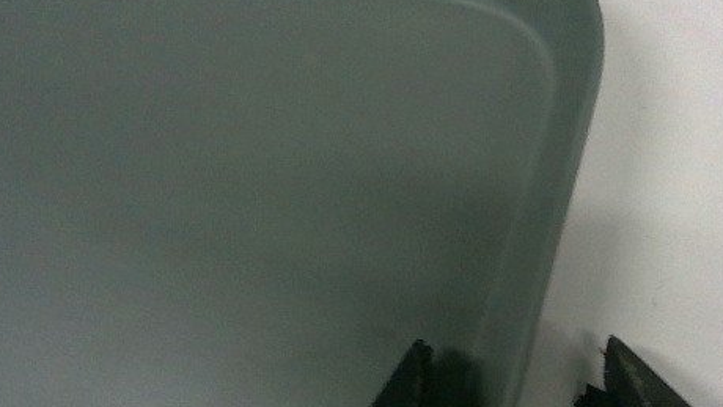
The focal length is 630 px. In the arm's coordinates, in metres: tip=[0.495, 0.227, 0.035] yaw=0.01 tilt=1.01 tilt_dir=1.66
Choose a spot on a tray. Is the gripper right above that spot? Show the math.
Tray: pixel (223, 176)
Where the gripper would land: (509, 358)
Error right in the picture ~ -0.055 m
Error up in the picture ~ 0.037 m
Picture right, in the arm's axes = (cos(yaw), sin(yaw)) = (cos(0.01), sin(0.01)) = (1.000, 0.010)
Picture up, in the arm's axes = (-sin(yaw), cos(yaw)) = (-0.010, 1.000)
Move = error right * picture right + error up * picture up = -0.055 * (1.000, 0.010) + 0.037 * (-0.010, 1.000) = (-0.055, 0.036) m
Target = tip + move = (0.495, 0.227) + (-0.055, 0.036) = (0.440, 0.263) m
Length of the move = sqrt((-0.055)**2 + 0.036**2) = 0.066 m
Lined up (within 0.02 m)? 0.066 >= 0.02, so no
